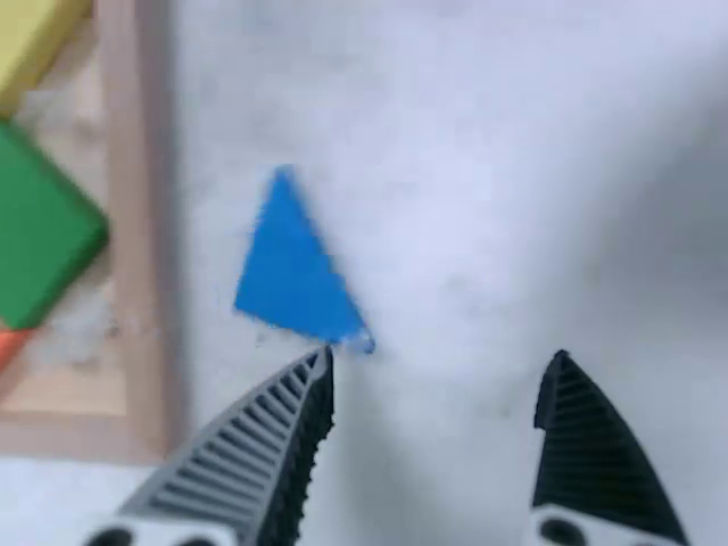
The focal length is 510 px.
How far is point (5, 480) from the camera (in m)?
0.148
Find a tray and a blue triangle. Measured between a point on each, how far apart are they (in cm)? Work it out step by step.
Tray: pixel (142, 228), depth ≈ 11.9 cm
Blue triangle: pixel (290, 267), depth ≈ 11.8 cm
Offset across the image ≈ 3.5 cm
Depth offset = 11.9 - 11.8 = 0.1 cm
Distance = sqrt(offset across the image^2 + depth offset^2) = sqrt(3.5^2 + 0.1^2) = 3.5 cm
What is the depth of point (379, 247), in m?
0.117
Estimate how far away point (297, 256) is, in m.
0.117
